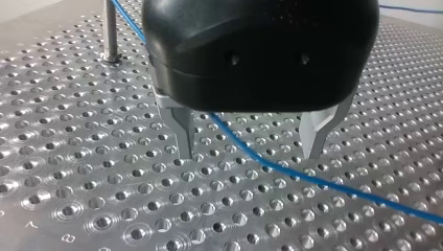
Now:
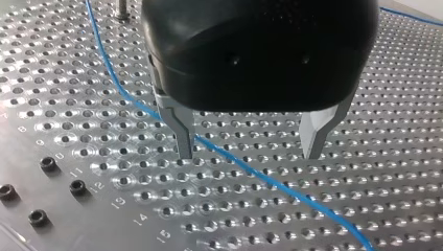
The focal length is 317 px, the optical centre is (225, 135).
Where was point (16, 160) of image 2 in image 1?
out of view
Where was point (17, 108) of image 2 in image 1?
[44, 208]
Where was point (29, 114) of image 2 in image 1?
[67, 212]
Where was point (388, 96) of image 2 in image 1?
[410, 91]
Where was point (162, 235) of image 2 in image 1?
out of view
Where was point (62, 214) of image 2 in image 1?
out of view
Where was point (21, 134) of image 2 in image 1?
[71, 246]
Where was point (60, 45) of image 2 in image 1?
[57, 107]
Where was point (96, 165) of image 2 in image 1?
out of view
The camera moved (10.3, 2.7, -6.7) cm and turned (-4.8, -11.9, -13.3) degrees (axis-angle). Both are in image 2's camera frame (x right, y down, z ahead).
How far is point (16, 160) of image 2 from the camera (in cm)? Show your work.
In image 1: out of view, so can't triangulate
Estimated depth ≈ 22.4 cm
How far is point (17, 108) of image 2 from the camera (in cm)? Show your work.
In image 1: (44, 208)
Lens distortion: small
Without the rotation = (44, 208) rotated by (4.8, 11.9, 13.3) degrees = (116, 143)
Disparity in x = 116 - 17 = 99 px
Pixels from centre = 116 - 225 = -109 px
Depth = (focal length * move right - pixels from centre * move ahead) / disparity = (317 * 10.3 - (-109) * (-6.7)) / 99 = (3265.1 - 730.3) / 99 = 2534.8 / 99 = 25.6 cm
